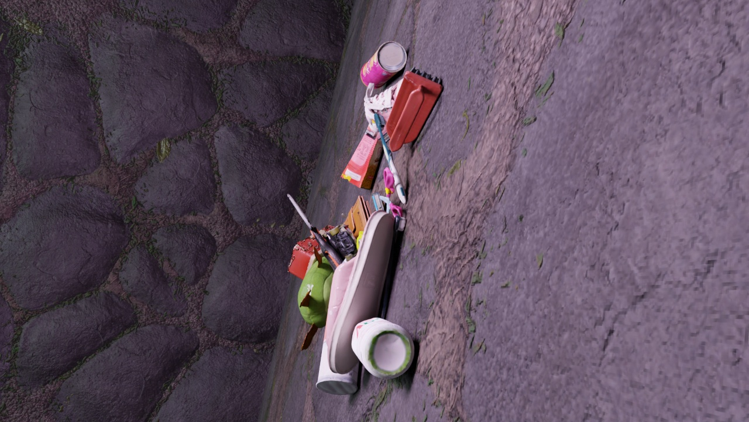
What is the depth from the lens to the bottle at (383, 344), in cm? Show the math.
Edges: (351, 348), (414, 348)
Real size across the line of sight ≈ 8.7 cm
Apparent size = 414 − 351 = 63 px
Focal length ≈ 540 px
Distance from the camera = focal length × real size ÷ apparent size = 540 × 8.7 ÷ 63 = 74.6 cm
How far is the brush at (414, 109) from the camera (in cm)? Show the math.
Edges: (426, 73), (394, 151)
Real size across the line of sight ≈ 14.1 cm
Apparent size = √((426 − 394)² + (151 − 73)²) = 84 px
Distance from the camera = focal length × real size ÷ apparent size = 540 × 14.1 ÷ 84 = 90.6 cm
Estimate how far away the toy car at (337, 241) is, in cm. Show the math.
Edges: (326, 227), (353, 256)
Real size across the line of sight ≈ 8.0 cm
Apparent size = √((353 − 326)² + (256 − 227)²) = 40 px
Distance from the camera = focal length × real size ÷ apparent size = 540 × 8.0 ÷ 40 = 108.0 cm
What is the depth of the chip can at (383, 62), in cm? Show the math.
Edges: (364, 84), (402, 46)
Real size across the line of sight ≈ 13.0 cm
Apparent size = √((402 − 364)² + (84 − 46)²) = 54 px
Distance from the camera = focal length × real size ÷ apparent size = 540 × 13.0 ÷ 54 = 130.0 cm
